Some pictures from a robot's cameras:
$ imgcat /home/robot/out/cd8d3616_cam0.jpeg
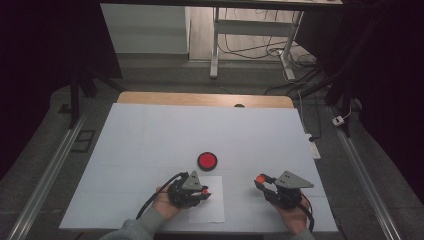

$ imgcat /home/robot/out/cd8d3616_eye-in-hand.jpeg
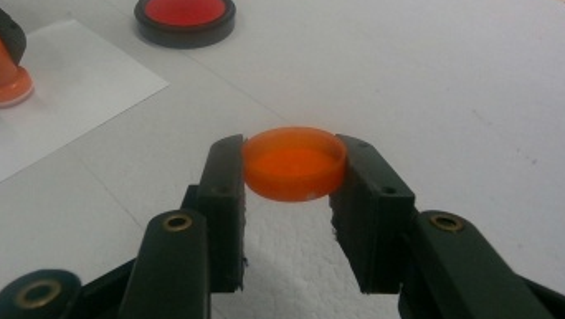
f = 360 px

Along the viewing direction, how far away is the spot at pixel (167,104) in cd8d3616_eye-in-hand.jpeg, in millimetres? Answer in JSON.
{"answer_mm": 193}
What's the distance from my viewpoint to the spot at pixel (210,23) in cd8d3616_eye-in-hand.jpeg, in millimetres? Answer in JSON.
{"answer_mm": 227}
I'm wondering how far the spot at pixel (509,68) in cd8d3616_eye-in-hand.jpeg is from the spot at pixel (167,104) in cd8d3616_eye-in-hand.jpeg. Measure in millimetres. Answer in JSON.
{"answer_mm": 225}
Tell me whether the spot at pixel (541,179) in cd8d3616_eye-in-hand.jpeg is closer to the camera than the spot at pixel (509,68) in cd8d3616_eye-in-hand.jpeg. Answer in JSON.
{"answer": true}
